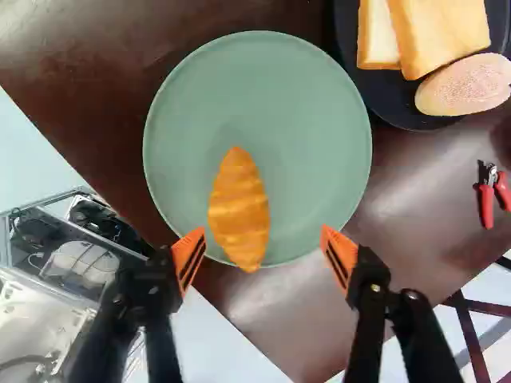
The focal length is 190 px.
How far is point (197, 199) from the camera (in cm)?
22.5
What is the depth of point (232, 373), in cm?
134.5
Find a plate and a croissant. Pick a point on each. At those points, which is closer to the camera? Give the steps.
Plate: at (304, 120), depth ≈ 22.4 cm
Croissant: at (239, 210), depth ≈ 19.4 cm
Depths: 19.4 < 22.4
Answer: croissant
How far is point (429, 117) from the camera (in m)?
0.244
